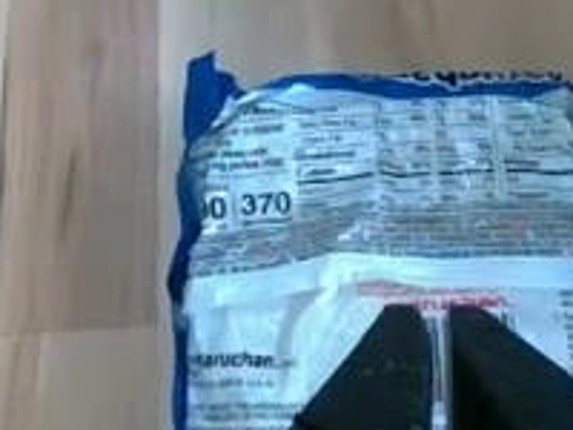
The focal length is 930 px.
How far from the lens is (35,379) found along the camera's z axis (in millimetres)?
238

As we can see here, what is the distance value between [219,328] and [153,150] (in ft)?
0.22

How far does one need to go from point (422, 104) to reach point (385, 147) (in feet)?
0.05

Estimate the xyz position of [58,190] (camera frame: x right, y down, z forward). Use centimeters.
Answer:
(-6.1, -0.7, 25.8)

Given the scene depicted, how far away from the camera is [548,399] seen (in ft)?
0.25

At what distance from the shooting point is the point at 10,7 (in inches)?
11.03

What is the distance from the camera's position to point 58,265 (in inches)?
9.83

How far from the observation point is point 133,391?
0.24 metres

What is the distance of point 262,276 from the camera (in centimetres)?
21.8

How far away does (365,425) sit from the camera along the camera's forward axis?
0.07 meters

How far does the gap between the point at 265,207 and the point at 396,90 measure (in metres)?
0.05

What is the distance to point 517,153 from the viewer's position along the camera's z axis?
0.23 m

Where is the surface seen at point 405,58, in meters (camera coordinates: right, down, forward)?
(0.036, -0.047, 0.275)

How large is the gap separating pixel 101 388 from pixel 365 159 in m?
0.09

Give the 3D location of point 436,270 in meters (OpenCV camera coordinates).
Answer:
(0.035, 0.013, 0.215)

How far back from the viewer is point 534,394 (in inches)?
3.10
